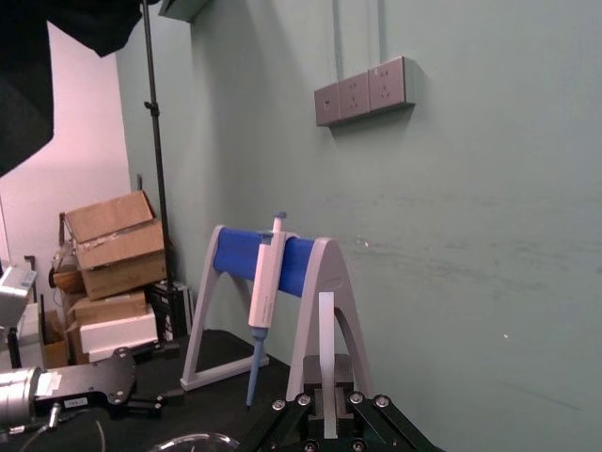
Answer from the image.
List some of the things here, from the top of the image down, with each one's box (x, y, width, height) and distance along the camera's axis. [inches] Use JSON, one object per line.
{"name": "black cloth", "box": [0, 0, 141, 176], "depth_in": 41.2}
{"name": "wall power socket", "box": [314, 56, 102, 70], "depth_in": 28.5}
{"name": "brown cardboard box", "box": [66, 191, 100, 108], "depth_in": 65.9}
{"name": "blue and white pipette stand", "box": [181, 218, 192, 183], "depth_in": 16.3}
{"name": "brown cardboard box", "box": [70, 291, 76, 35], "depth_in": 62.0}
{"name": "white box", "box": [80, 305, 77, 48], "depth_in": 62.2}
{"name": "brown cardboard box", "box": [43, 311, 25, 58], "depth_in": 75.4}
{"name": "brown cardboard box", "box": [67, 321, 22, 43], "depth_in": 62.0}
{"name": "black cloth", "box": [0, 331, 290, 121], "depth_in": 22.6}
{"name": "white box", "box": [88, 336, 68, 27], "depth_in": 60.7}

